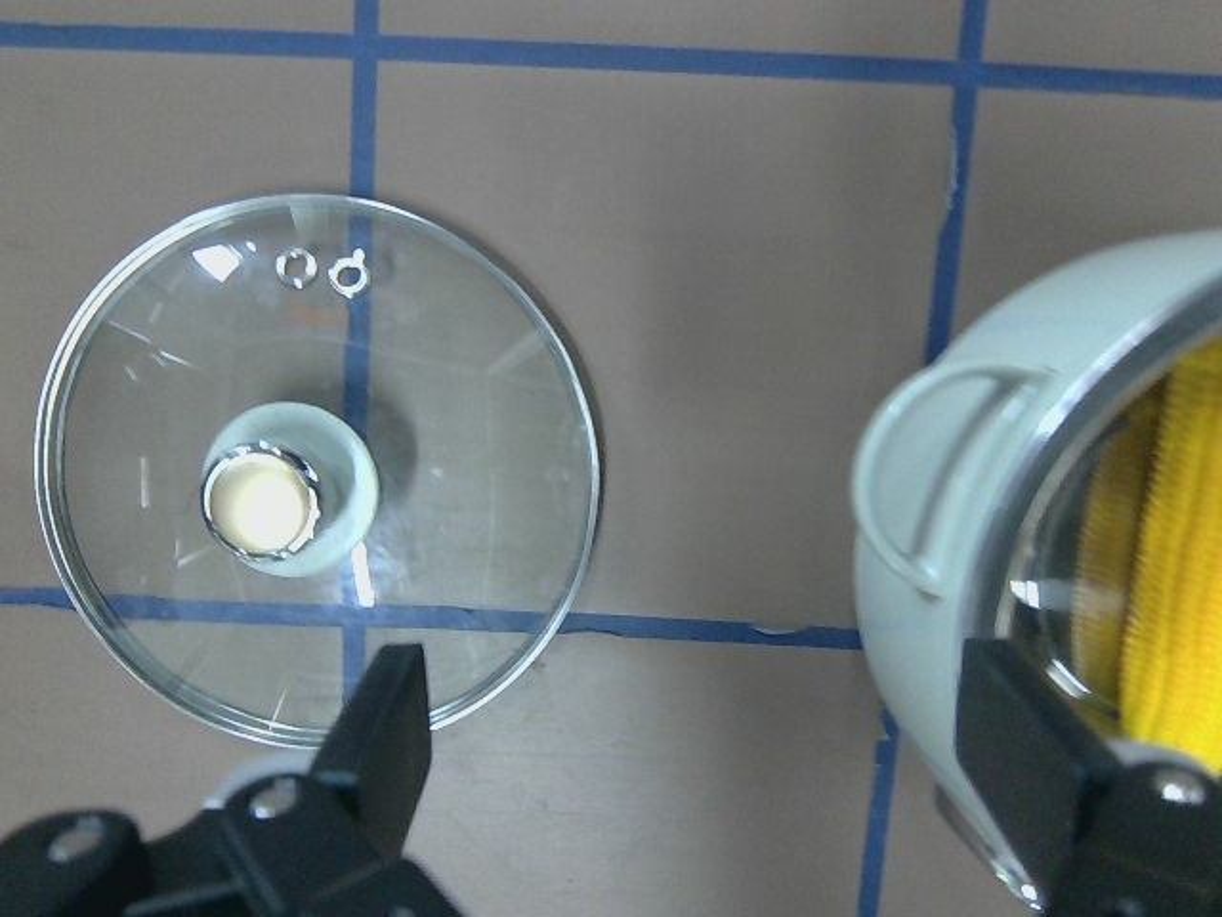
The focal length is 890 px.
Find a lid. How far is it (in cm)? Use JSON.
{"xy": [319, 449], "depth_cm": 33.7}
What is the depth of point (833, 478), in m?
0.38
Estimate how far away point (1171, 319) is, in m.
0.23
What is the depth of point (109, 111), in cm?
36.1
